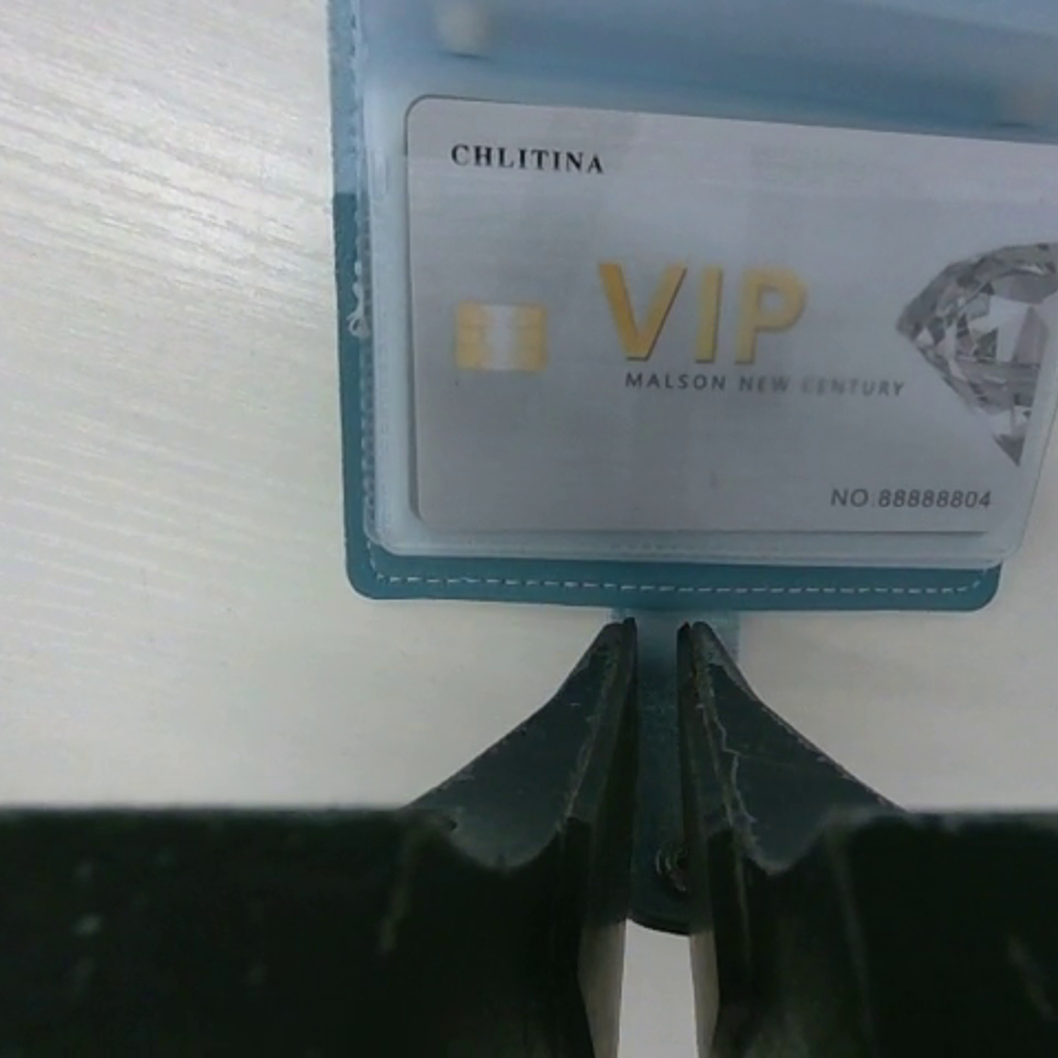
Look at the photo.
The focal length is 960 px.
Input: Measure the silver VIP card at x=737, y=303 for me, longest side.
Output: approx. 8.6 cm
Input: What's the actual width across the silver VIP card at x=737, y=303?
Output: approx. 5.3 cm
